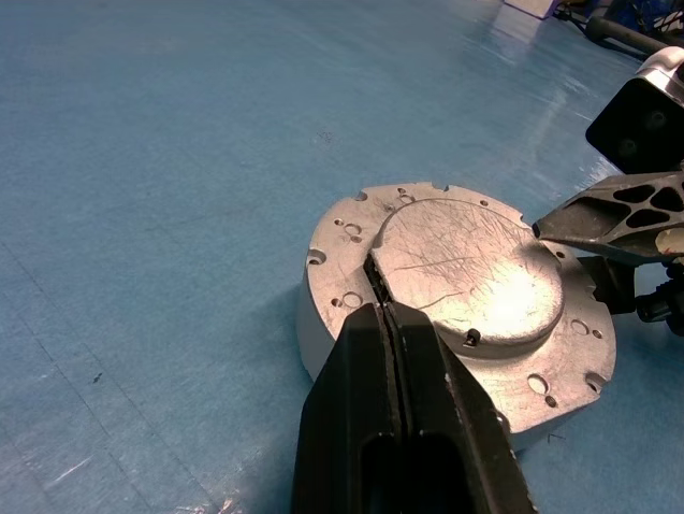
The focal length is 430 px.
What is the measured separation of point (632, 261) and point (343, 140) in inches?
6.42

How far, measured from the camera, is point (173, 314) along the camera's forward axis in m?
0.136

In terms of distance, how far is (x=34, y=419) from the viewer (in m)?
0.103

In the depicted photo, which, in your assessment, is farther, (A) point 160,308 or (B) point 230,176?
(B) point 230,176

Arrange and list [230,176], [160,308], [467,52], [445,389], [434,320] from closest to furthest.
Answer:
1. [445,389]
2. [434,320]
3. [160,308]
4. [230,176]
5. [467,52]

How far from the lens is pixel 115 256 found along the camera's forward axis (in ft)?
0.480

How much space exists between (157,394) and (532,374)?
0.101 metres

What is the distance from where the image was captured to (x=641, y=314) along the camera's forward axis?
16.8cm

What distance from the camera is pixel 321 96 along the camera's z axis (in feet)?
0.946

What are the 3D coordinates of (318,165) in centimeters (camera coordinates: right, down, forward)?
(-1.2, -4.8, 22.4)

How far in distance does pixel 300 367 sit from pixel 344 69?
10.81 inches

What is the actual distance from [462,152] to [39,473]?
0.270m

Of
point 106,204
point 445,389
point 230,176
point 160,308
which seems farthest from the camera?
point 230,176

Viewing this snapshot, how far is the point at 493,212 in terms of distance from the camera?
0.145m

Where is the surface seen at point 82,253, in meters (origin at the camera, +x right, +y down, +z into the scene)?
(-0.089, -0.001, 0.143)

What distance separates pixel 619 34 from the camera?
2.482 feet

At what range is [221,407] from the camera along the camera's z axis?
0.119 m

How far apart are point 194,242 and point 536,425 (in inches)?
5.03

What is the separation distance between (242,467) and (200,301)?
5.6 cm

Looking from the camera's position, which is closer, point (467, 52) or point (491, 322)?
point (491, 322)

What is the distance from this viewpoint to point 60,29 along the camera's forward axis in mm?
262

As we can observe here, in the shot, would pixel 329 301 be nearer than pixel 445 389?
No

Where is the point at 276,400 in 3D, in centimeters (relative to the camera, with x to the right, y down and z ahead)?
(-1.9, 4.3, 12.4)
